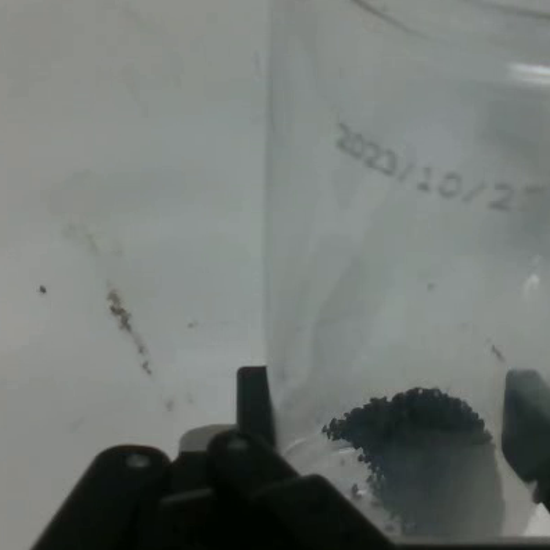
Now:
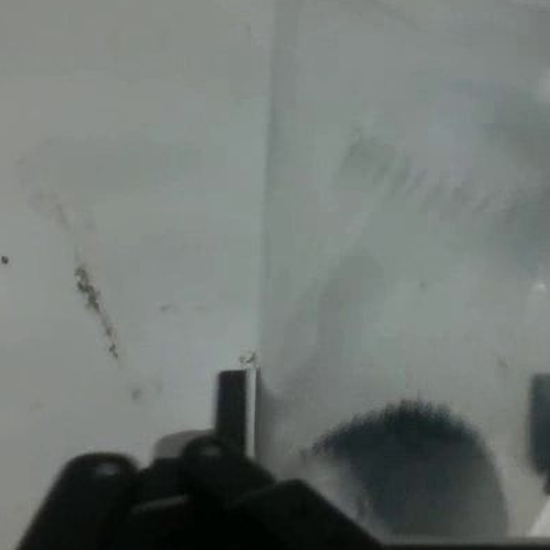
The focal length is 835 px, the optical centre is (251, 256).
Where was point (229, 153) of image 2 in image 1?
[242, 175]
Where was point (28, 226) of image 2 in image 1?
[61, 256]
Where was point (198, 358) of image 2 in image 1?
[223, 369]
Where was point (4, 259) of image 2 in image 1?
[42, 289]
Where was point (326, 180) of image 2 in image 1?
[333, 196]
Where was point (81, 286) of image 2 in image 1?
[113, 309]
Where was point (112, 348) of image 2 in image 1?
[145, 365]
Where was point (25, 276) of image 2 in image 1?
[62, 303]
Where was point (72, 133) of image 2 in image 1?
[97, 167]
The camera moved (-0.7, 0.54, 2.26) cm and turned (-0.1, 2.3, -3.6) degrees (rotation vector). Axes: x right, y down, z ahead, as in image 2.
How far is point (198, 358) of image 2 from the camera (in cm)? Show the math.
In image 1: (223, 369)
Lens distortion: small
Without the rotation = (223, 369) rotated by (0.1, -2.3, 3.6) degrees = (182, 365)
Disparity in x = 182 - 198 = -16 px
Pixels from centre = 182 - 251 = -69 px
Depth = (focal length * move right - pixels from centre * move ahead) / disparity = (835 * (-0.7) - (-69) * 2.26) / (-16) = (-584.5 - (-155.94)) / (-16) = -428.56 / (-16) = 26.8 cm
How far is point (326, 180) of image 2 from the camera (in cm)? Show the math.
In image 1: (333, 196)
Lens distortion: small
Without the rotation = (333, 196) rotated by (0.1, -2.3, 3.6) degrees = (303, 199)
Disparity in x = 303 - 326 = -23 px
Pixels from centre = 303 - 251 = 52 px
Depth = (focal length * move right - pixels from centre * move ahead) / disparity = (835 * (-0.7) - 52 * 2.26) / (-23) = (-584.5 - 117.52) / (-23) = -702.02 / (-23) = 30.5 cm
